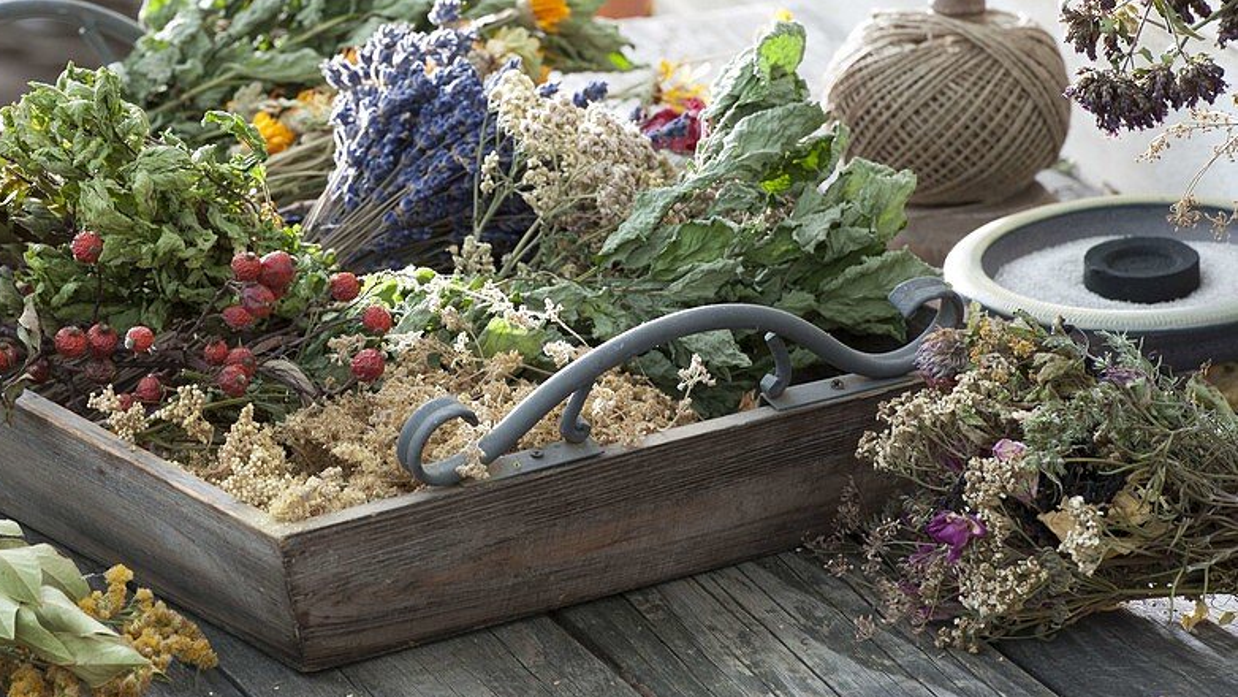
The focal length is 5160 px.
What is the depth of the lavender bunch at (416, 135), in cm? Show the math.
Edges: (438, 1), (436, 269)
Actual size ≈ 11.1 cm
Apparent size = sqrt((438 - 436)^2 + (269 - 1)^2) = 268 px
Depth = focal length * actual size / apparent size = 5160 * 11.1 / 268 = 213.7 cm
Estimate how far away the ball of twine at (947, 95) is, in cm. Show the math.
Edges: (826, 106), (1071, 106)
Actual size ≈ 10.4 cm
Apparent size = 1071 - 826 = 245 px
Depth = focal length * actual size / apparent size = 5160 * 10.4 / 245 = 219.0 cm
